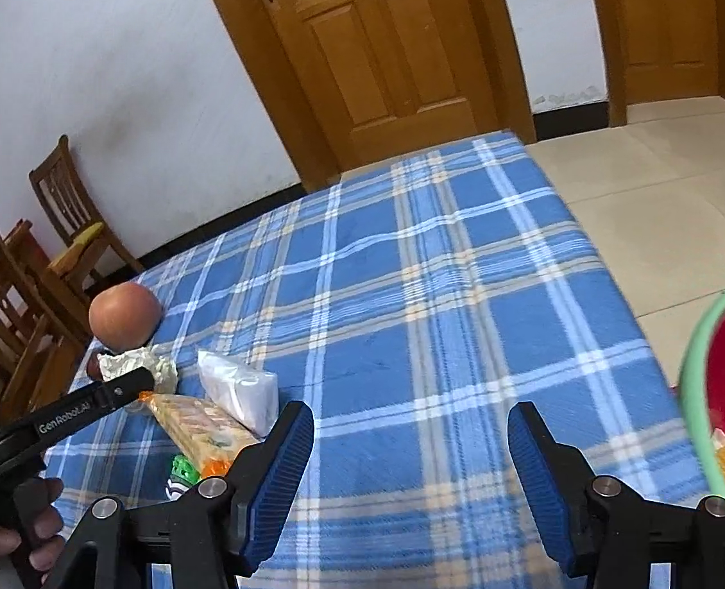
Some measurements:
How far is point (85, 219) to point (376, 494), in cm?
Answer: 201
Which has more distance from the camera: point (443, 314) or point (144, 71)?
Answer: point (144, 71)
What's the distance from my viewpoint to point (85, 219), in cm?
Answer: 157
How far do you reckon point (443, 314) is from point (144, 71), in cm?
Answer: 166
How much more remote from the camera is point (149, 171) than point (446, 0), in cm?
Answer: 33
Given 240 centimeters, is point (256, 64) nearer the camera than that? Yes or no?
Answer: yes
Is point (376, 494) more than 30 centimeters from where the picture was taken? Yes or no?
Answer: no
